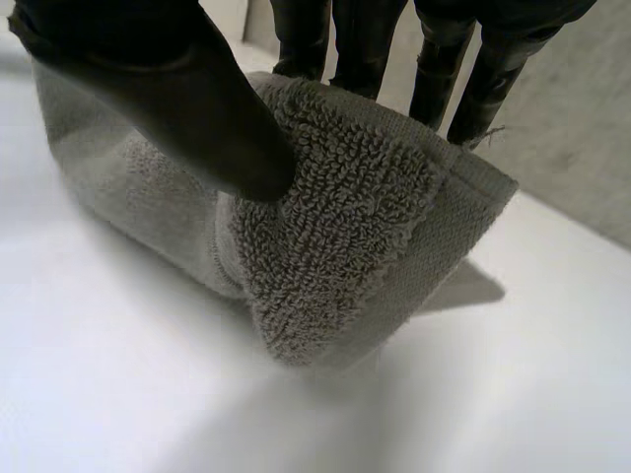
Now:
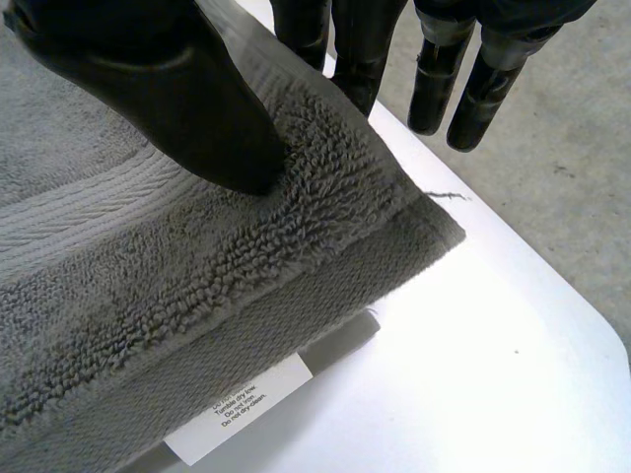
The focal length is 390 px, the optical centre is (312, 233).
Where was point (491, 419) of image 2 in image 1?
out of view
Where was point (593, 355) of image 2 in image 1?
out of view
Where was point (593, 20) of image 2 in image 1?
out of view
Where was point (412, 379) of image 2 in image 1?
out of view
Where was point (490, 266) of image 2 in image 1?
out of view
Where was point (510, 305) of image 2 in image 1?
out of view
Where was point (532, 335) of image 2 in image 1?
out of view
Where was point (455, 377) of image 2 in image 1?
out of view
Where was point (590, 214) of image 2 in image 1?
out of view
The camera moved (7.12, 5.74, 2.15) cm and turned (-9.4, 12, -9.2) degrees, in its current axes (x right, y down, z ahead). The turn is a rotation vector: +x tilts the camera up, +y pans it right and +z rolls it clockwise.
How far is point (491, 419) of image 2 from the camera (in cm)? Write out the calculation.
Match in image 1: out of view, so can't triangulate
Depth ~ 28.2 cm
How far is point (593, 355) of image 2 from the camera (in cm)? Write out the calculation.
Match in image 1: out of view, so can't triangulate
Depth ~ 45.5 cm
